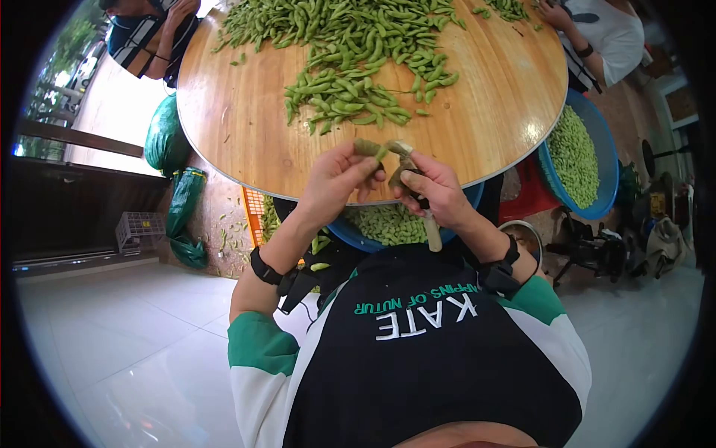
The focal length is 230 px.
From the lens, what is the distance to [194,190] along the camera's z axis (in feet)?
4.00

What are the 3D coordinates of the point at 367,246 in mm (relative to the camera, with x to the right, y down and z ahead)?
(12, 67, 496)

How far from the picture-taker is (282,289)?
11.81 inches

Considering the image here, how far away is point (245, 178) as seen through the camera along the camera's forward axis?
39.3 centimetres

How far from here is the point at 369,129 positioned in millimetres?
370

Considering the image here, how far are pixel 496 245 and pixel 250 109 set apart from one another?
51.0 centimetres

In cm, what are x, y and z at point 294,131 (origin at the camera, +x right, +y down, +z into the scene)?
(-12.3, -15.3, 38.3)

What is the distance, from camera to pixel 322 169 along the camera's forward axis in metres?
0.26

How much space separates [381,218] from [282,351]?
1.194ft

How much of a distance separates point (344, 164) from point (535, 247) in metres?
1.21

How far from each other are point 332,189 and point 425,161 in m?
0.12

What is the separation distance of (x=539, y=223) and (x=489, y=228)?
1.13 m

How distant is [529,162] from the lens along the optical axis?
607 millimetres

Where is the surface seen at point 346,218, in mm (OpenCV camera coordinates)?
(-39, 6, 579)

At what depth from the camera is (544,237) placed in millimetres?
1028

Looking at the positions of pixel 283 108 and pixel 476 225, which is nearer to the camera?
pixel 476 225

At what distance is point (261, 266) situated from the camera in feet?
0.95

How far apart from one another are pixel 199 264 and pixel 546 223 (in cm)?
213.3

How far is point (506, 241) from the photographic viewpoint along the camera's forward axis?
298mm
